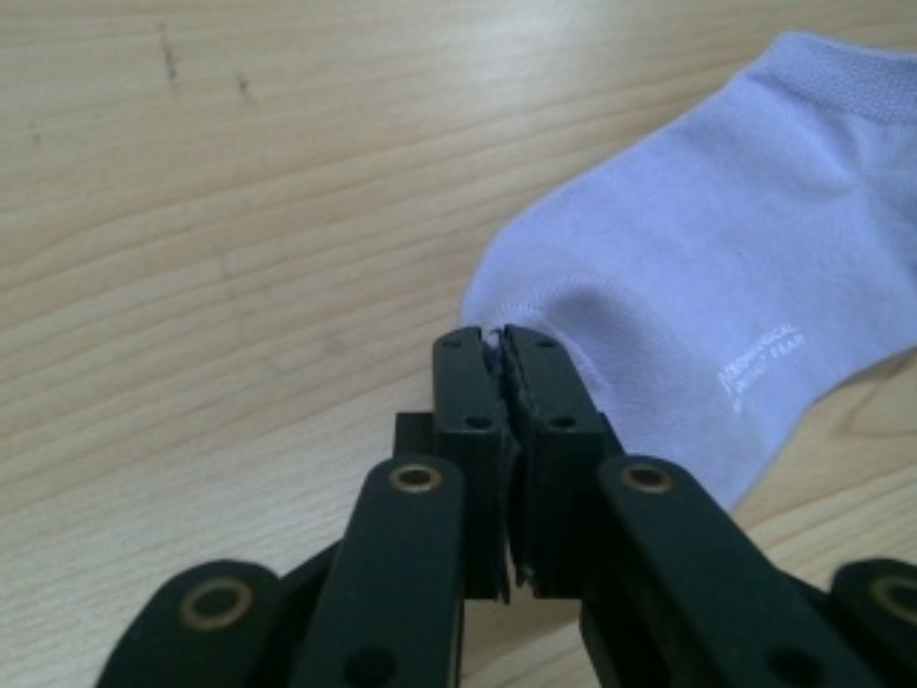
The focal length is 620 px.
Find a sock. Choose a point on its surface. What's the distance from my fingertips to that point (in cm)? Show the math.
Where the fingertips would meet: at (480, 385), depth ≈ 11.4 cm
Sock: at (775, 247), depth ≈ 16.7 cm
Forward = object depth - fingertip depth = 16.7 - 11.4 = 5.3 cm
Right of the fingertips ≈ 8.4 cm
Down from the fingertips ≈ -3.4 cm
Straight-line distance = √(forward² + right² + down²) = √(5.3² + 8.4² + (-3.4)²) = 10.5 cm
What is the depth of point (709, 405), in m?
0.136
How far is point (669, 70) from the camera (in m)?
0.225
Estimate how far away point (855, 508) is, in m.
0.151
